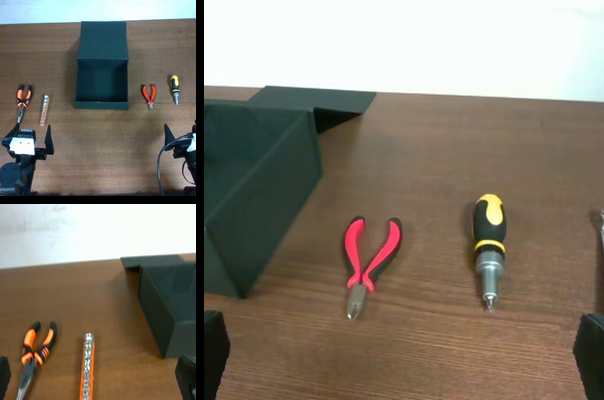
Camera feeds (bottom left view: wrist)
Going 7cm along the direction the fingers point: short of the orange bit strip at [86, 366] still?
yep
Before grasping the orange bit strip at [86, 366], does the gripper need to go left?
yep
